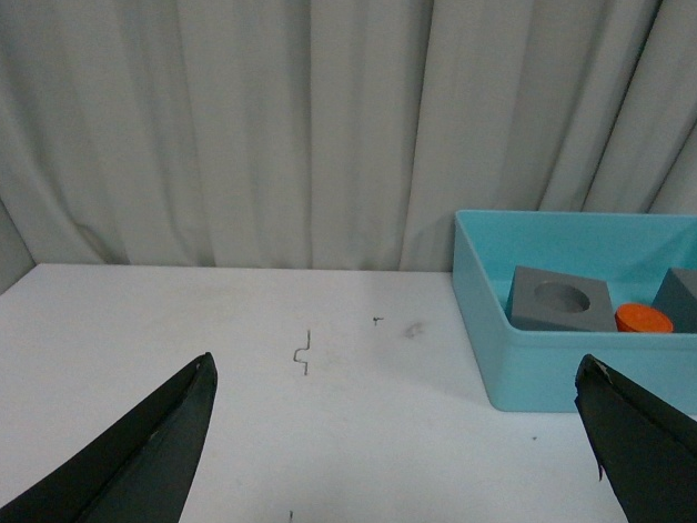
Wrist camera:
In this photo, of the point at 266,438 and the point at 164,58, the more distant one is the point at 164,58.
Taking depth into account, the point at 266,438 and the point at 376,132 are 33 centimetres apart.
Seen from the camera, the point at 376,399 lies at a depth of 42 centimetres.
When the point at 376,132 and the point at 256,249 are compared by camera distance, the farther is the point at 256,249.
